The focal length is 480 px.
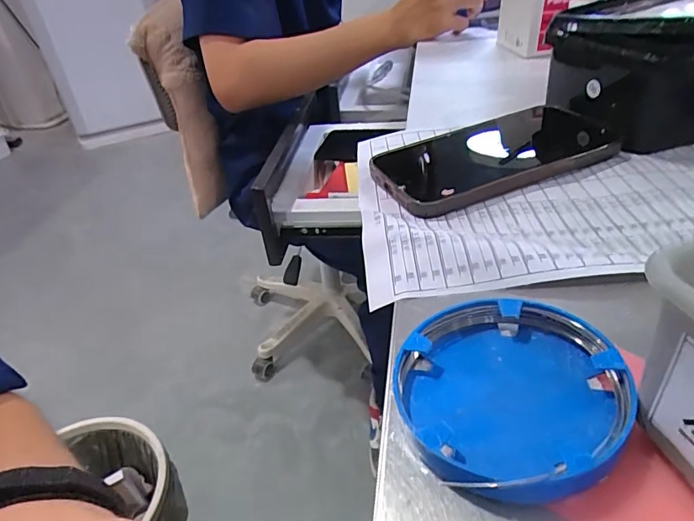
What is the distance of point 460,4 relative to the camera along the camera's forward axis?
593 mm

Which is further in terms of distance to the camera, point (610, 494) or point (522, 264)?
point (522, 264)

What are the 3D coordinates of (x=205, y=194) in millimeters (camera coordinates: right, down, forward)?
(-315, -147, 1065)

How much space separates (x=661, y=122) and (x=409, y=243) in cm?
21.3

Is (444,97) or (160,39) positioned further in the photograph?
(160,39)

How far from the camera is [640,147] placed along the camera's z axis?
0.336 m

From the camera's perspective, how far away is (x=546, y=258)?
0.232 metres

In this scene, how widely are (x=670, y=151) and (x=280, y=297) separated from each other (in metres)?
1.244

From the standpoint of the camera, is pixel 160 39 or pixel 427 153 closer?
pixel 427 153

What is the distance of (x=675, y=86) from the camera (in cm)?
30.5

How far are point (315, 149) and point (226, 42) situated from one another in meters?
0.190

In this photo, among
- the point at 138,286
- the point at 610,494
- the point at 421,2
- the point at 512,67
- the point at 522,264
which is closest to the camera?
the point at 610,494

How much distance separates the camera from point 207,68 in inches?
29.83

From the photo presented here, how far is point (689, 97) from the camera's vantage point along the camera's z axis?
31.6cm

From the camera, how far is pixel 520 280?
0.226 meters

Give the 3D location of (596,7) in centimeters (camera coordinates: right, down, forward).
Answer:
(19.3, -19.6, 37.2)

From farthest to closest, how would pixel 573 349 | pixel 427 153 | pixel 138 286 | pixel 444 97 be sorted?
pixel 138 286, pixel 444 97, pixel 427 153, pixel 573 349

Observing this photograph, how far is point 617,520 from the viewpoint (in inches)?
5.50

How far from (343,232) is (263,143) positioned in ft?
1.241

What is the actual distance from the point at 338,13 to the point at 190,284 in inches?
46.15

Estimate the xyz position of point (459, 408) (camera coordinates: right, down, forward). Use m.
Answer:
(0.041, 0.054, 0.174)

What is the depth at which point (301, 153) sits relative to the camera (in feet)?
2.389

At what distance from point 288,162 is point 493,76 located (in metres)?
0.284
